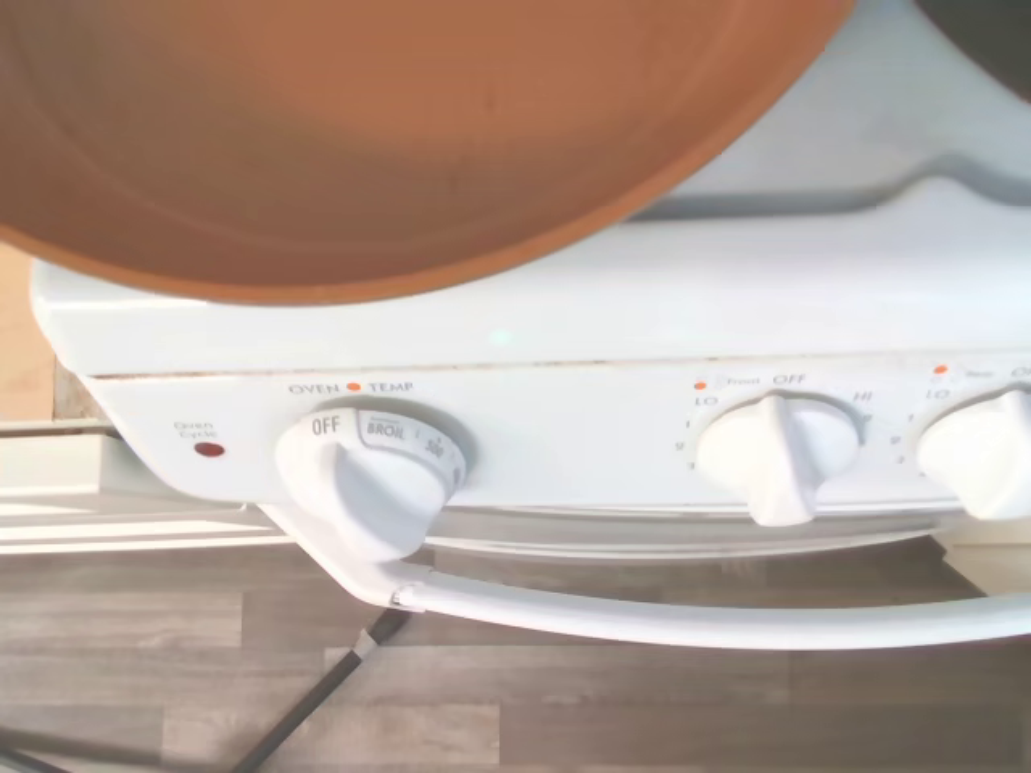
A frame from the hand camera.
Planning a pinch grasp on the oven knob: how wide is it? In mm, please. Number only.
53
